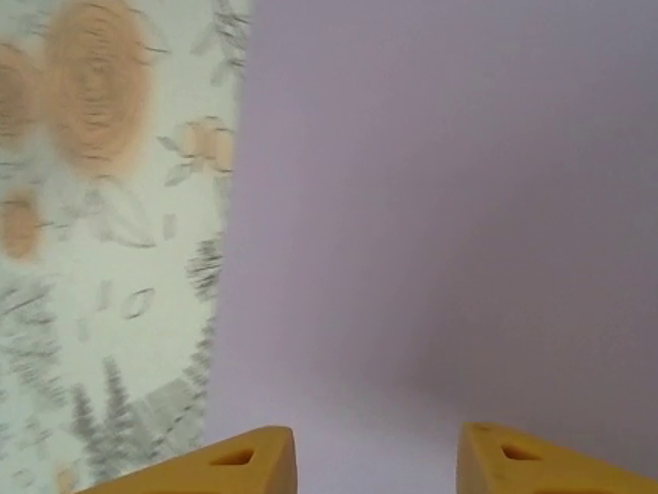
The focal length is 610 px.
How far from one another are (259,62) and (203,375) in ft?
0.242

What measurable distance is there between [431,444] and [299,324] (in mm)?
36

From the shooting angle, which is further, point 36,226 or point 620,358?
point 36,226

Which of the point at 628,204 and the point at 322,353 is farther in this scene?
the point at 322,353

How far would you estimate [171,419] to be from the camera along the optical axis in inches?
6.18

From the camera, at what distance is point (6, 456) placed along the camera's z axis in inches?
8.26

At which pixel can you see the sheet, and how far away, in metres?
[526,131], 0.095 metres

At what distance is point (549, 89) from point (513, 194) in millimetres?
17

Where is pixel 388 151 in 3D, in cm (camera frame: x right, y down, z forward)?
(1.1, -1.8, 11.0)

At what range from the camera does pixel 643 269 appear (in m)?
0.087

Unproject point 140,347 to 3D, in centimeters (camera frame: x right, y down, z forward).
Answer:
(-4.8, 2.6, 16.0)

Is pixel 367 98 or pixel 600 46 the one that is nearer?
pixel 600 46

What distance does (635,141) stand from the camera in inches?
3.37

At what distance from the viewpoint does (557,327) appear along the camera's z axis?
96 mm

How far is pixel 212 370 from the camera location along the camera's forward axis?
14.5cm

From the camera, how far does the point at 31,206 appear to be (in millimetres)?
180

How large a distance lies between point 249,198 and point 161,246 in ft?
0.103

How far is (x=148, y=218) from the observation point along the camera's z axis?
0.151m
